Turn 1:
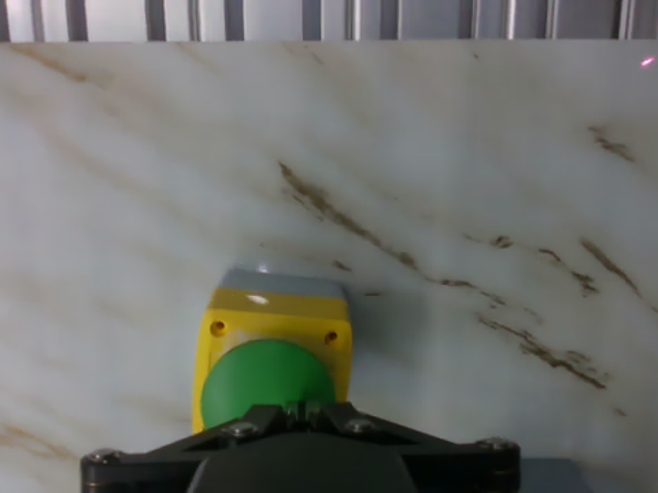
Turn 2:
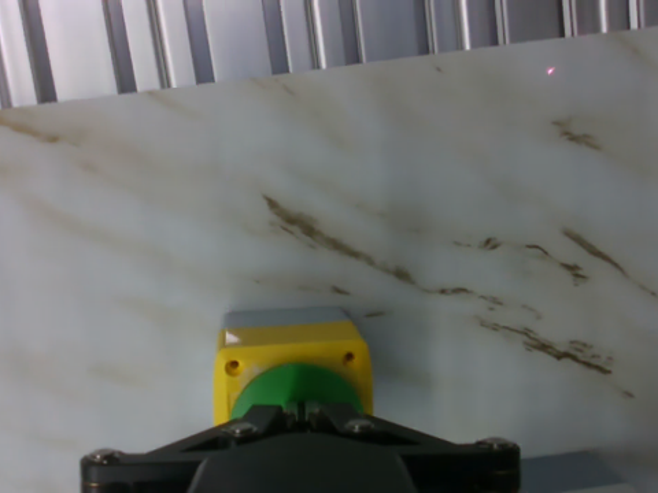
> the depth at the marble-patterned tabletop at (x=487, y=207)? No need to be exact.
About 14 in.
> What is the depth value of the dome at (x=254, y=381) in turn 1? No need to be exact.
10 in or so.
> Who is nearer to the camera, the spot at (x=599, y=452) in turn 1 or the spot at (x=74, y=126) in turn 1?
Pretty sure it's the spot at (x=74, y=126) in turn 1.
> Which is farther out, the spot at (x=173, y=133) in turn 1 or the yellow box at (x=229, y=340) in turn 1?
The spot at (x=173, y=133) in turn 1 is farther.
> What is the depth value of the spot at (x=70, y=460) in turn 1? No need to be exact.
It's about 15 in away.
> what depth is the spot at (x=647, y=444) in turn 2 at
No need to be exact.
Estimated at 15 in.
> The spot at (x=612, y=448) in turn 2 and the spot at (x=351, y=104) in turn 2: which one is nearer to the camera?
The spot at (x=351, y=104) in turn 2 is closer to the camera.
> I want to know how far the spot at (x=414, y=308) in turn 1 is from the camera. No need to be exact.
Around 14 in.
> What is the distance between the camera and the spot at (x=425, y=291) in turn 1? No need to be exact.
14 in from the camera.
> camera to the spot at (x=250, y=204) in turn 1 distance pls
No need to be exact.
Roughly 13 in from the viewpoint.
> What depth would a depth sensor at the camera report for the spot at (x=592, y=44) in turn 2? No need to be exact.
The camera is 14 in from the spot at (x=592, y=44) in turn 2.
